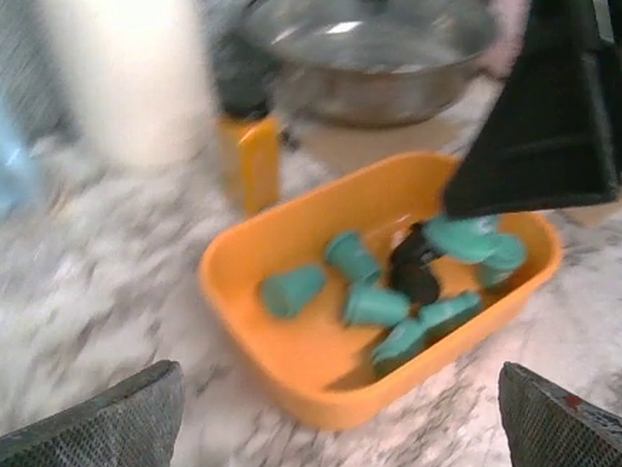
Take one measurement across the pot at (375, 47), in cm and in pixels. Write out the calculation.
Actual size ≈ 23.9 cm
Opposite edges: (240, 25), (475, 65)
Size in pixels = √((475 - 240)² + (65 - 25)²) = 238 px
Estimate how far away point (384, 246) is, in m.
0.479
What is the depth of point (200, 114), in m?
0.519
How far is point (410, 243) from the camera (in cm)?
44.4
